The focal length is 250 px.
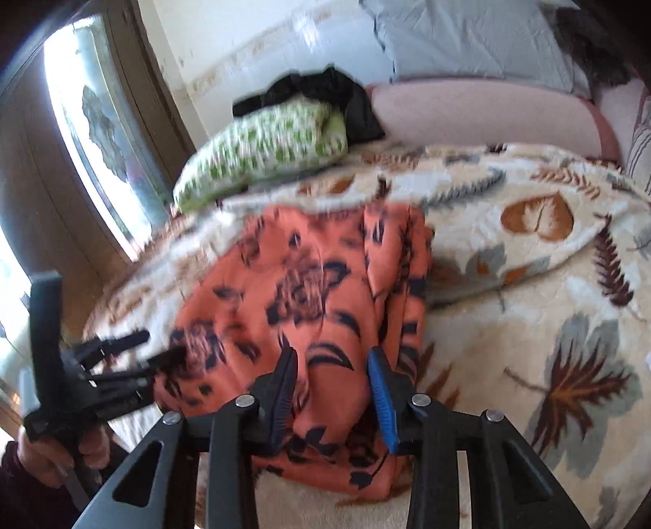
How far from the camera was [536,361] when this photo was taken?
13.7 cm

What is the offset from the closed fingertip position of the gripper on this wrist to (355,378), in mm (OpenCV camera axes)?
(11, 6, -19)

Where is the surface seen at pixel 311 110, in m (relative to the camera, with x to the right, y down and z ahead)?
(-0.044, -0.420, 0.483)

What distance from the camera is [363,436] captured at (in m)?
0.119

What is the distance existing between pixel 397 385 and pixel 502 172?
18.49 inches

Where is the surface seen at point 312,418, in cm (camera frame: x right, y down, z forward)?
(-0.8, 5.9, 10.1)

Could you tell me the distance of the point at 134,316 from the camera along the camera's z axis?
1.083 ft

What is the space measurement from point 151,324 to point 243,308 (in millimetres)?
221

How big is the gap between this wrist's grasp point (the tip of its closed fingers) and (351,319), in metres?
0.022

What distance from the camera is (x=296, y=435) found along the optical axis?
10.6 centimetres

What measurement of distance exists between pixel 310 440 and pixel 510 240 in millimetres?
296

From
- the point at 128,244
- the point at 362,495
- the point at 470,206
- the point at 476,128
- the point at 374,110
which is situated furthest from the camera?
the point at 128,244

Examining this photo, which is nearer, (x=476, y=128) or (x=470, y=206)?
(x=470, y=206)

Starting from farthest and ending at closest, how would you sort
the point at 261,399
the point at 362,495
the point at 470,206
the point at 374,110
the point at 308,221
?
the point at 374,110, the point at 470,206, the point at 308,221, the point at 362,495, the point at 261,399

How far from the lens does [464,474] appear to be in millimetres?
103

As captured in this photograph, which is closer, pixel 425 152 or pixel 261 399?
pixel 261 399

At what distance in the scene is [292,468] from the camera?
4.77 inches

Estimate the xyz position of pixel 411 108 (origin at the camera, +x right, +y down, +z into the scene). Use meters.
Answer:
(0.193, -0.426, 0.459)

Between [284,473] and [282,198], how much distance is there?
453 millimetres

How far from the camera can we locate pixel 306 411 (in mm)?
105

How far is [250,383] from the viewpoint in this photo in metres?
0.133

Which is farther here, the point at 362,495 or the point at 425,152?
the point at 425,152

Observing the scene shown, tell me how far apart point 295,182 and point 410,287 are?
45.9 cm

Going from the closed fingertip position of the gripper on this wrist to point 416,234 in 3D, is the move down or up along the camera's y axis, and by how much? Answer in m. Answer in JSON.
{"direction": "up", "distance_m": 0.077}

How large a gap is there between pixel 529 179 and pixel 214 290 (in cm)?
52.2

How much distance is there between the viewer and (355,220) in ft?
0.681

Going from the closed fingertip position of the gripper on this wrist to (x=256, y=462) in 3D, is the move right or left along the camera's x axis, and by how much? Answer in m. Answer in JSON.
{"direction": "left", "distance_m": 0.050}
